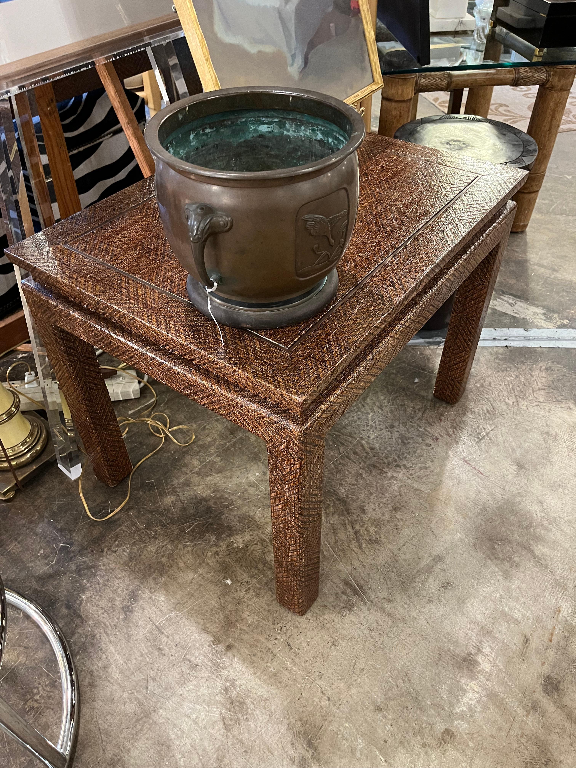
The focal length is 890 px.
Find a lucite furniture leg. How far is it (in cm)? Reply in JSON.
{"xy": [52, 400], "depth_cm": 170.0}
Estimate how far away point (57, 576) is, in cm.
162.8
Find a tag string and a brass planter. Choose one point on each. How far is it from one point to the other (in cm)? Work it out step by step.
Tag string: pixel (210, 309), depth ≈ 125.6 cm
Brass planter: pixel (259, 207), depth ≈ 110.5 cm
Offset across the image ≈ 13.5 cm
Depth offset = 125.6 - 110.5 = 15.1 cm
Distance = √(offset across the image² + depth offset²) = √(13.5² + 15.1²) = 20.3 cm
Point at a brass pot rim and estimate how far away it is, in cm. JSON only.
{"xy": [256, 174], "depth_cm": 108.0}
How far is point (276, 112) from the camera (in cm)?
128.1
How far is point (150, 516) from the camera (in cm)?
172.6
